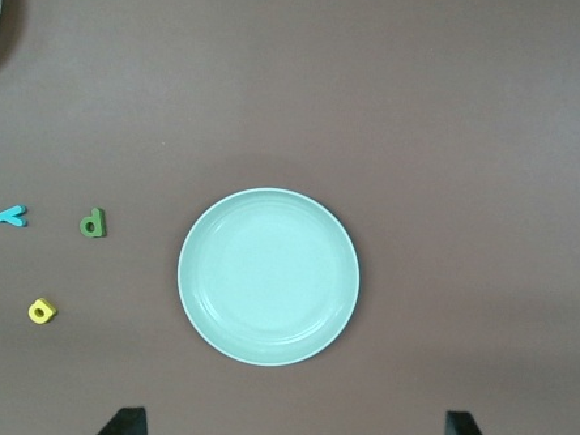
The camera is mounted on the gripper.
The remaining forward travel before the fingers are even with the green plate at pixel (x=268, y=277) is 0.41 m.
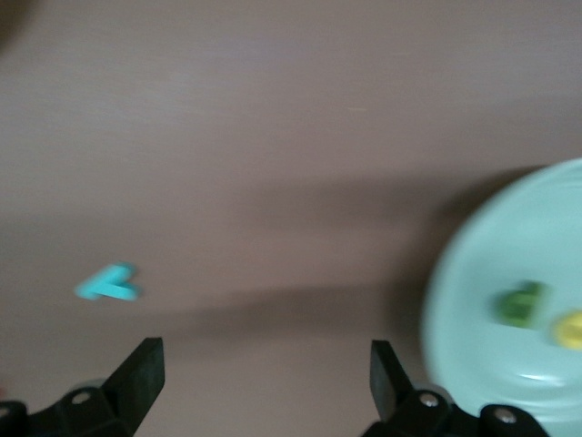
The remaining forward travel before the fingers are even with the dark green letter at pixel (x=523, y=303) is 0.06 m.
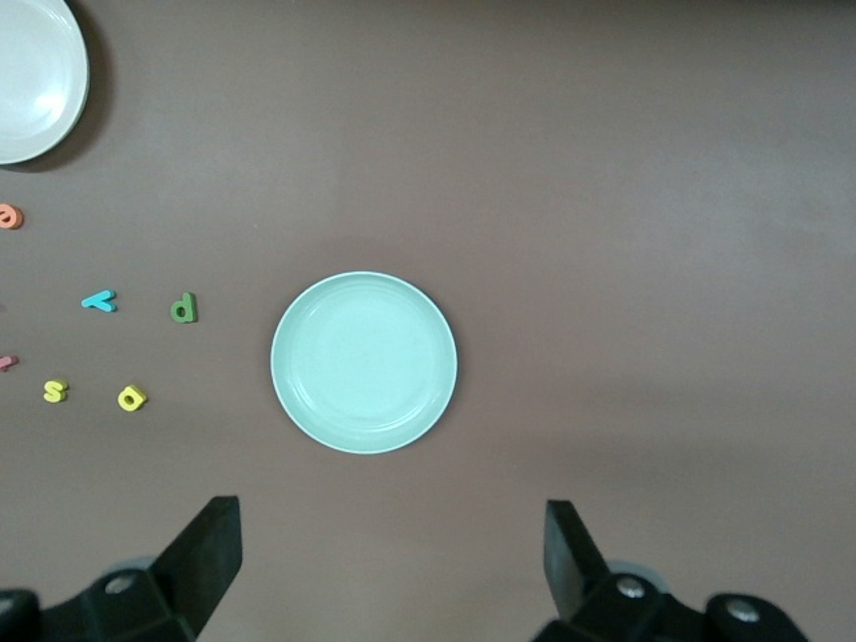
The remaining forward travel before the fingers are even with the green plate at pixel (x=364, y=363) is 0.41 m.
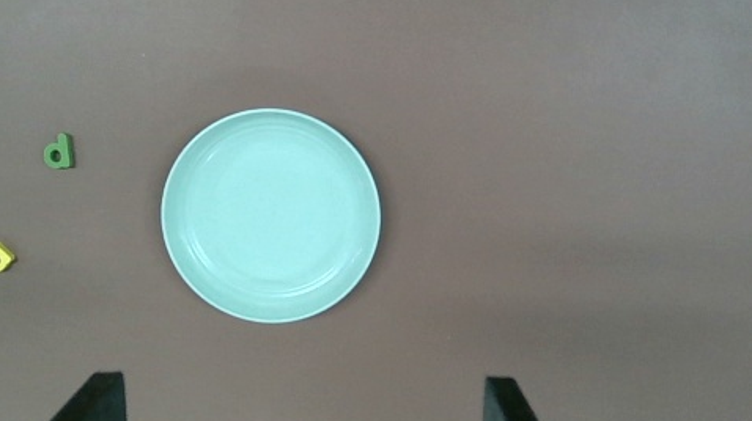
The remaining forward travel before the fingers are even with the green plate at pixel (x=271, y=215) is 0.41 m.
